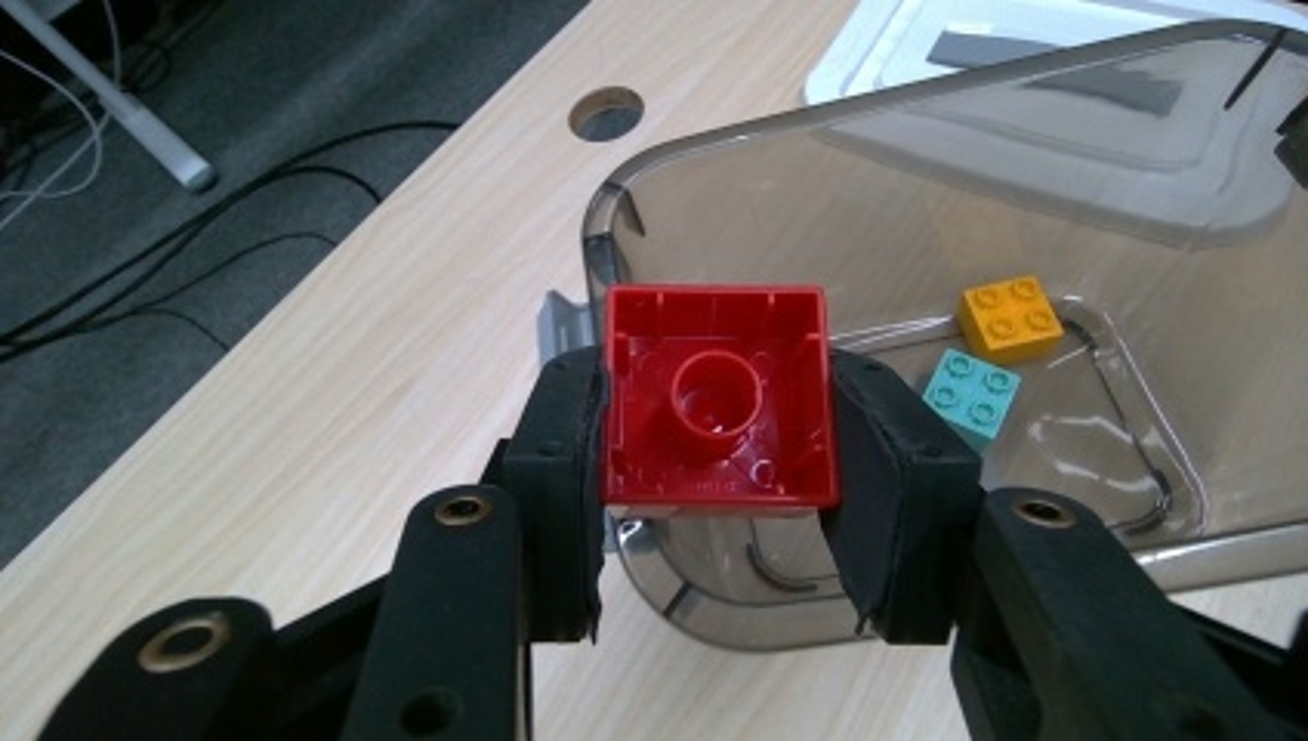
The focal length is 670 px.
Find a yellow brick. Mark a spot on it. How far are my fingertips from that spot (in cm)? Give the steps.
Where the fingertips would meet: at (710, 415), depth ≈ 11.4 cm
Yellow brick: at (1010, 322), depth ≈ 28.8 cm
Forward = object depth − fingertip depth = 28.8 − 11.4 = 17.4 cm
Right of the fingertips ≈ 14.4 cm
Down from the fingertips ≈ -2.8 cm
Distance = √(forward² + right² + down²) = √(17.4² + 14.4² + (-2.8)²) = 22.8 cm
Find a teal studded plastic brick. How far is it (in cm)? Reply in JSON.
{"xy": [970, 393], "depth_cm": 27.8}
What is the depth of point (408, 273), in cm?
39.5
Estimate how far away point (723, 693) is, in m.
0.266
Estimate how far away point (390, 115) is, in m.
1.433
